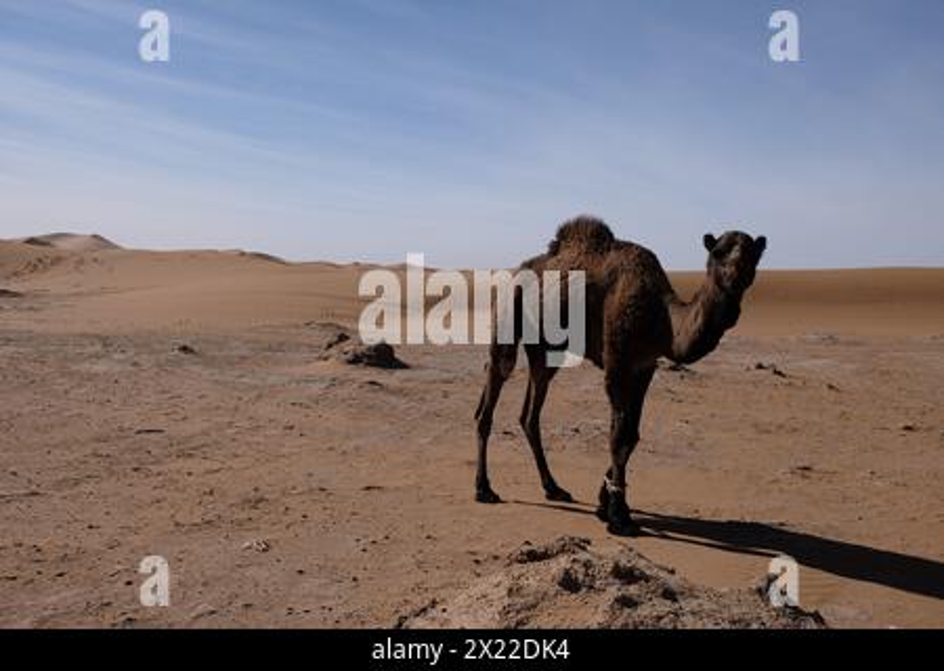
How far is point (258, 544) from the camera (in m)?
6.500
